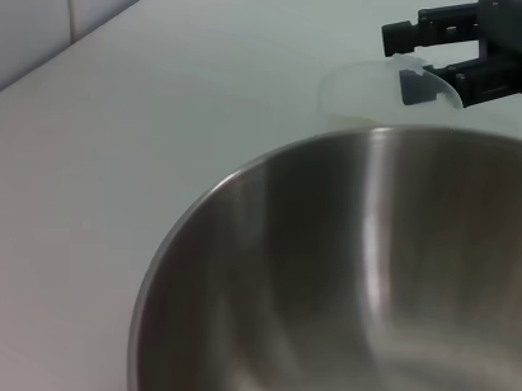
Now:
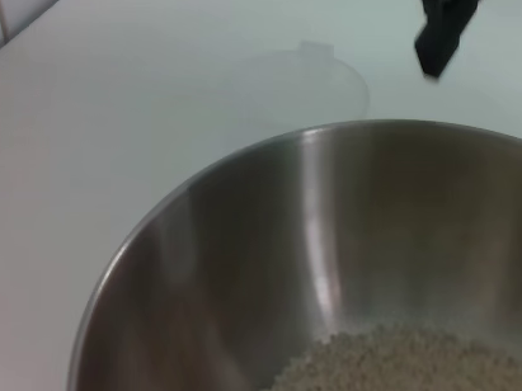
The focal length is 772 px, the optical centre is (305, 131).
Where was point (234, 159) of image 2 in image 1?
[308, 142]
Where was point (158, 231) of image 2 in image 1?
[234, 197]
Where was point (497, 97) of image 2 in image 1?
out of view
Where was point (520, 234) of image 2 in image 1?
out of view
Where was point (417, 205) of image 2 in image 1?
[472, 211]
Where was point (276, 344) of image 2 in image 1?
[324, 330]
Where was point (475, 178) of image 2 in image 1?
out of view
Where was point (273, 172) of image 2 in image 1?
[341, 161]
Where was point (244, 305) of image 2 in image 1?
[299, 286]
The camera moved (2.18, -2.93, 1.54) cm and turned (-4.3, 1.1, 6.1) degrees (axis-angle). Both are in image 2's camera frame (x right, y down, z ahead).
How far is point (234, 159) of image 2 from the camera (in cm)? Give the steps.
In image 1: (308, 142)
Lens distortion: small
Without the rotation = (308, 142) rotated by (4.3, -1.1, -6.1) degrees = (291, 85)
Shift in y = 85 − 159 = -74 px
Pixels from centre = 85 − 131 = -46 px
Depth = (focal length × move down − pixels from centre × move ahead) ÷ shift = (772 × (-2.93) − (-46) × 1.54) ÷ (-74) = (-2261.96 − (-70.84)) ÷ (-74) = -2191.12 ÷ (-74) = 29.6 cm
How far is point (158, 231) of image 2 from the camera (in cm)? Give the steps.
In image 1: (234, 197)
Lens distortion: small
Without the rotation = (234, 197) rotated by (4.3, -1.1, -6.1) degrees = (224, 147)
Shift in y = 147 − 231 = -84 px
Pixels from centre = 147 − 131 = 16 px
Depth = (focal length × move down − pixels from centre × move ahead) ÷ shift = (772 × (-2.93) − 16 × 1.54) ÷ (-84) = (-2261.96 − 24.64) ÷ (-84) = -2286.6 ÷ (-84) = 27.2 cm
